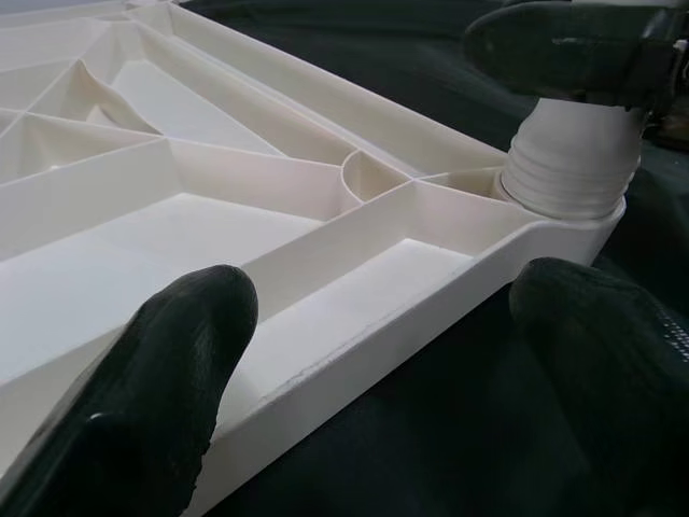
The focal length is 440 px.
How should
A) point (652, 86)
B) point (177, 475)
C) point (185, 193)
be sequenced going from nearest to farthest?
point (177, 475), point (652, 86), point (185, 193)

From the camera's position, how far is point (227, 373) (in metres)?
0.09

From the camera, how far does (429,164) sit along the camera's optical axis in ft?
0.75

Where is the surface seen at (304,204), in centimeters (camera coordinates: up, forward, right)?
(2.5, 20.2, -2.1)

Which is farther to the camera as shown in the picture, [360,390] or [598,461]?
[360,390]

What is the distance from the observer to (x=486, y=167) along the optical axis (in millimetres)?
201

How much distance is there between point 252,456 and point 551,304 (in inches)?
3.21

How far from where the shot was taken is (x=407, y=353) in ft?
0.47

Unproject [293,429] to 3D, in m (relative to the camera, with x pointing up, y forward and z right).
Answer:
(-0.047, 0.119, -0.015)

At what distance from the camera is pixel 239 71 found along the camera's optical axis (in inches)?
12.93

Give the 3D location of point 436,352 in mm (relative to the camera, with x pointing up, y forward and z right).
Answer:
(-35, 159, 32)

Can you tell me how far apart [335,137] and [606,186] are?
12.1cm

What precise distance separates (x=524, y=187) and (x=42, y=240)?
0.21m

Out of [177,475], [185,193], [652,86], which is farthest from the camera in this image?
[185,193]

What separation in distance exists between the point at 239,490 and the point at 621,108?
0.535ft

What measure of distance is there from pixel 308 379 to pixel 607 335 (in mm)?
67

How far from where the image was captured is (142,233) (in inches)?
7.92

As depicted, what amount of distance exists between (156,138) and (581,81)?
0.18 meters

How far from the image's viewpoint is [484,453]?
0.13m

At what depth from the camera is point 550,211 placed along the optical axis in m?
0.16

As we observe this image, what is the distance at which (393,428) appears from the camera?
13.8cm

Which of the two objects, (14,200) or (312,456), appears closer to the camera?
(312,456)
